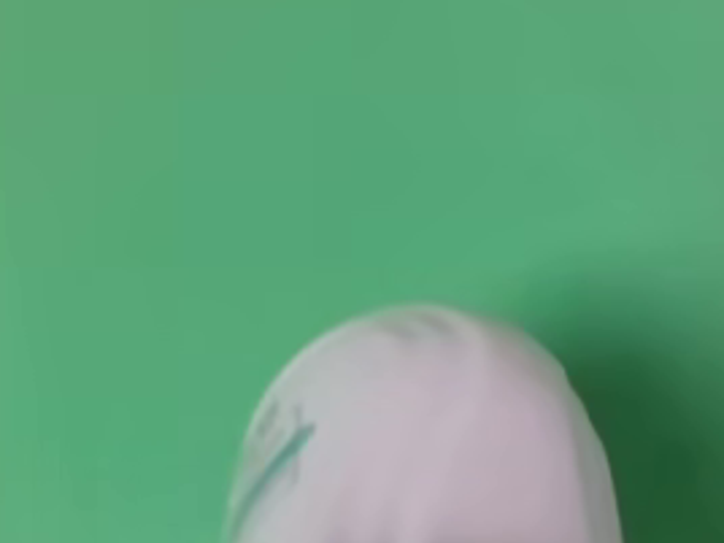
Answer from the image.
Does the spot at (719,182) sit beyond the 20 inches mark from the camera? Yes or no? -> no
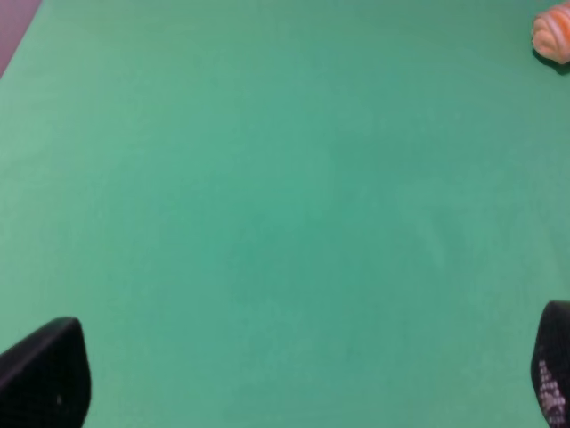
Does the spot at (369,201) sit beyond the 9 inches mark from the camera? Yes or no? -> yes
